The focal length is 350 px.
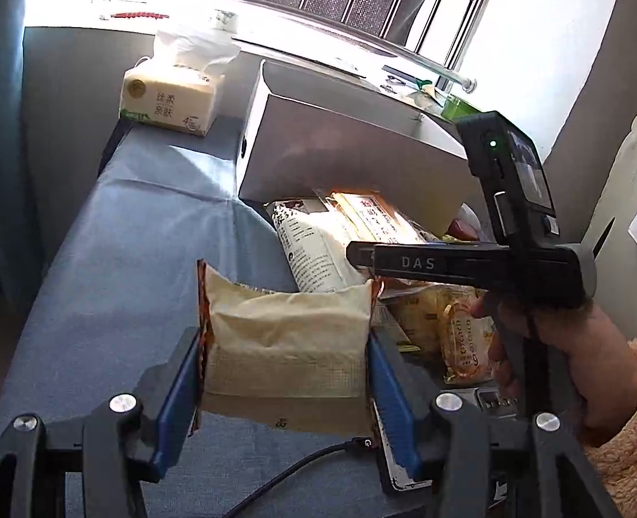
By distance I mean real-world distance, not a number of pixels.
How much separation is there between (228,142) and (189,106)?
7.7 cm

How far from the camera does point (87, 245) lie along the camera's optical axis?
237 mm

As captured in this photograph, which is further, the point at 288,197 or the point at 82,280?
the point at 288,197

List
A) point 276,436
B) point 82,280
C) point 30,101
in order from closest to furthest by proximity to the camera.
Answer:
point 276,436
point 82,280
point 30,101

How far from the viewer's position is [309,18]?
2.663 feet

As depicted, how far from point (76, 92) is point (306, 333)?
0.59m

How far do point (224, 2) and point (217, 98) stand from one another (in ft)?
1.83

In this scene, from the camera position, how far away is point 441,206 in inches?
17.04

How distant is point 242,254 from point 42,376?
0.19m

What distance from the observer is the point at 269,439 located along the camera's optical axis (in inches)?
7.37

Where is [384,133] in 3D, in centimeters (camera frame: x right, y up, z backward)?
(7.1, 13.0, -34.9)

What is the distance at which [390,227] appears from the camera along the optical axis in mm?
313

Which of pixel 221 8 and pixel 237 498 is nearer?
pixel 237 498

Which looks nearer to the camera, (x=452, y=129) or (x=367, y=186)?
(x=367, y=186)

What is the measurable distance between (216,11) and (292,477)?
0.84 meters

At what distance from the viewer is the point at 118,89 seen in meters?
0.46

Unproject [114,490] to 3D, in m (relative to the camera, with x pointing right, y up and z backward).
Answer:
(-0.035, -0.042, -0.045)

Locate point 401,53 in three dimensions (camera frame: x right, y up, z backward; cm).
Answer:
(26.5, 61.4, -92.3)

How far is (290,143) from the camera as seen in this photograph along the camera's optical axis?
1.109 feet

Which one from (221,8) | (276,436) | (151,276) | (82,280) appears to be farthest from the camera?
(221,8)

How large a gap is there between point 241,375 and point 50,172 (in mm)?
666

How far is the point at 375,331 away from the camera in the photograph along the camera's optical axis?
111 millimetres

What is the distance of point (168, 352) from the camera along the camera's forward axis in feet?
0.67
